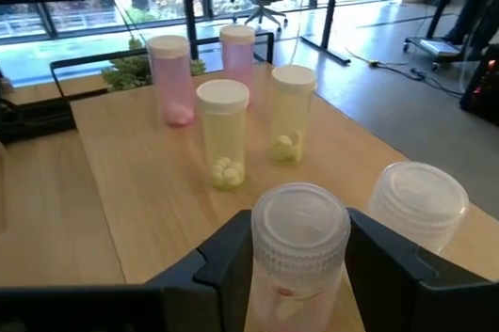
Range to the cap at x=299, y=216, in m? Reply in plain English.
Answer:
From the viewpoint of this photo, the cap at x=299, y=216 is 0.094 m away.
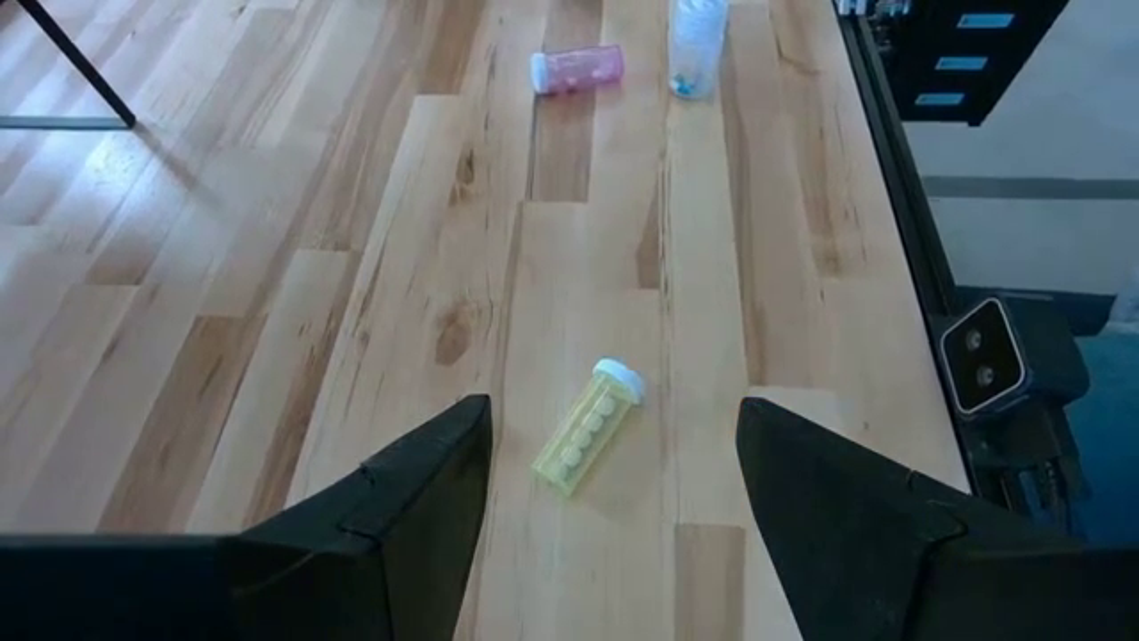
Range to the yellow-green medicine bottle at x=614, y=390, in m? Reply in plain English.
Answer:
From the viewpoint of this photo, the yellow-green medicine bottle at x=614, y=390 is 0.290 m away.
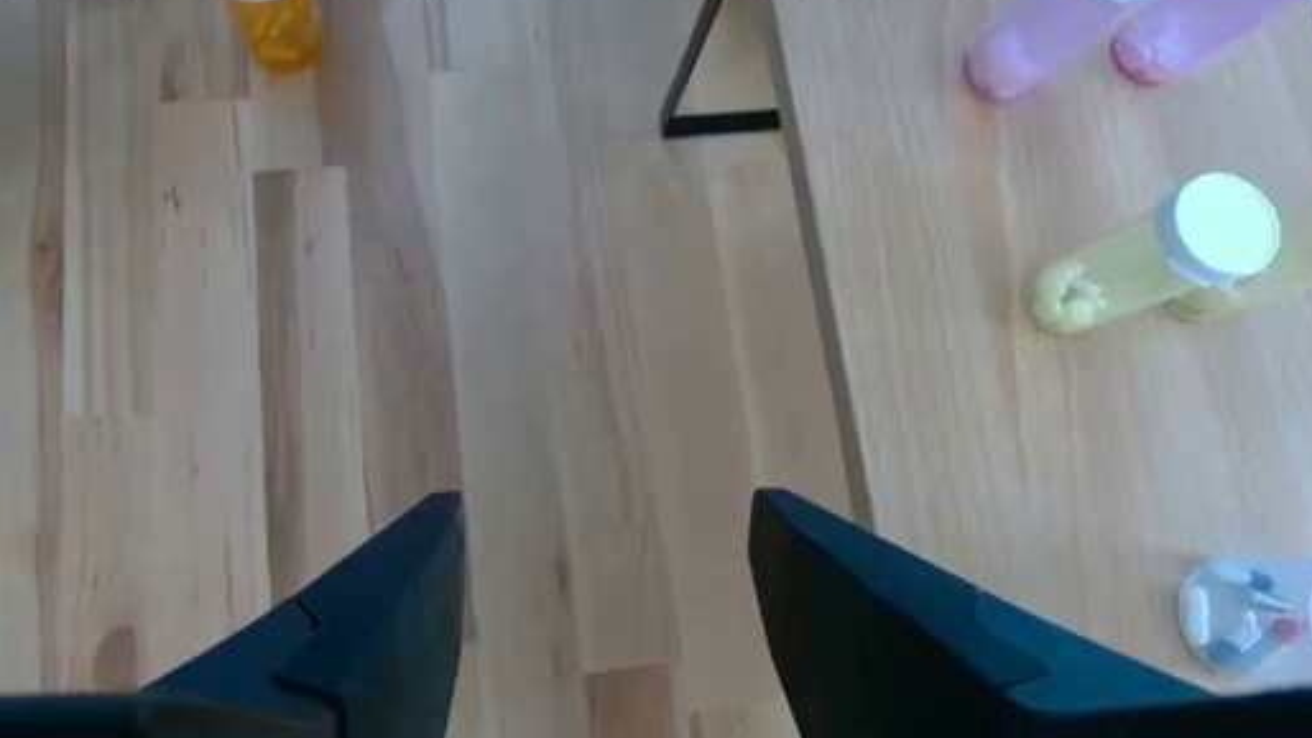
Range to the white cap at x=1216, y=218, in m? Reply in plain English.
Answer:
From the viewpoint of this photo, the white cap at x=1216, y=218 is 0.196 m away.
